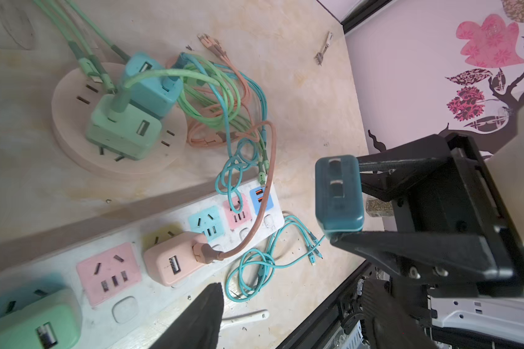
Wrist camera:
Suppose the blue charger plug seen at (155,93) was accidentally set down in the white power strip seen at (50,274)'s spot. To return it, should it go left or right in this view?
right
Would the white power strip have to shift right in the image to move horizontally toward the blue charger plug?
yes
